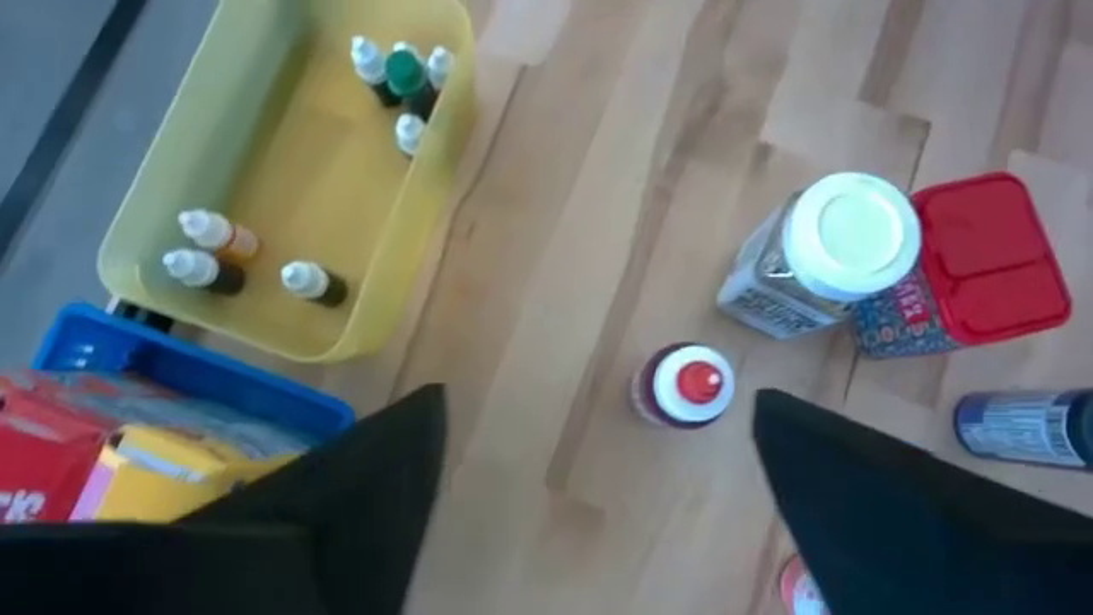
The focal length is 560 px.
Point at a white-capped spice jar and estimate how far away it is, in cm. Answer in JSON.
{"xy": [685, 381], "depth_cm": 19.3}
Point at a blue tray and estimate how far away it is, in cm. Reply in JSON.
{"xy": [96, 342], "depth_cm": 26.4}
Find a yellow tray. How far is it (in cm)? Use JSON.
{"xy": [275, 152], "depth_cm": 32.7}
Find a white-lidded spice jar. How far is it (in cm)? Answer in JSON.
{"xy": [832, 248], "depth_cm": 19.2}
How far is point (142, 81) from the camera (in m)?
1.303
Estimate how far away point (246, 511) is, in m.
0.060
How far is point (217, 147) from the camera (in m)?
0.297
